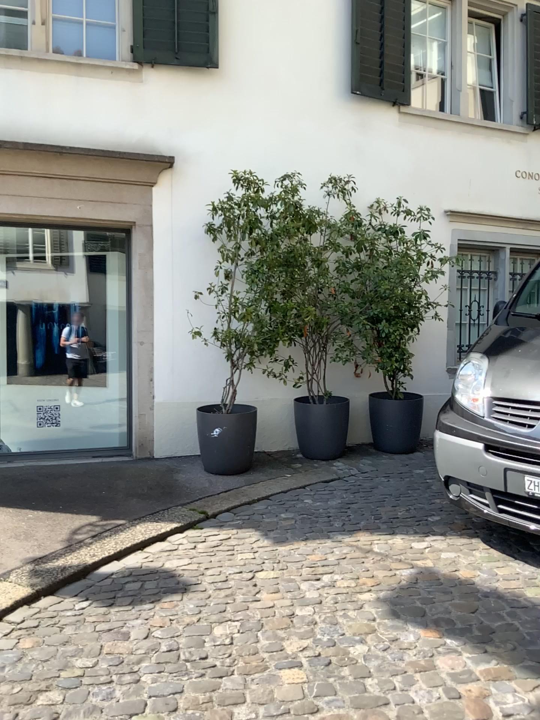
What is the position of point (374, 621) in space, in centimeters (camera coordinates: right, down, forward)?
(45, 116, 263)

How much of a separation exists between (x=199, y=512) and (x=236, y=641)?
5.41 ft

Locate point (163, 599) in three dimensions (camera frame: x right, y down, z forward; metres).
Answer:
(-0.52, 1.17, 2.91)

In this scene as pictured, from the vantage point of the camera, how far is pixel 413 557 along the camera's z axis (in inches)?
131

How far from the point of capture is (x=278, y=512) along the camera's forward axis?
13.6ft

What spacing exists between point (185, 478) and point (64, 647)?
2407 millimetres

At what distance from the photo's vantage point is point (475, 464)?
3.43 meters

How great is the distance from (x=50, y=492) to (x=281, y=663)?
9.10 feet

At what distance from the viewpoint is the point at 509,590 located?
290cm

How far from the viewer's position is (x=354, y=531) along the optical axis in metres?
3.76

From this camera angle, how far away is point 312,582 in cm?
305

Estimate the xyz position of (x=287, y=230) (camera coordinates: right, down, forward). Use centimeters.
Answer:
(13, -105, 494)

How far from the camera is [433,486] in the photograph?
15.2ft

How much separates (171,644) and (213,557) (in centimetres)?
91

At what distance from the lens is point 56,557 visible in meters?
3.37

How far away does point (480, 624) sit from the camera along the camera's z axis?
2578 mm
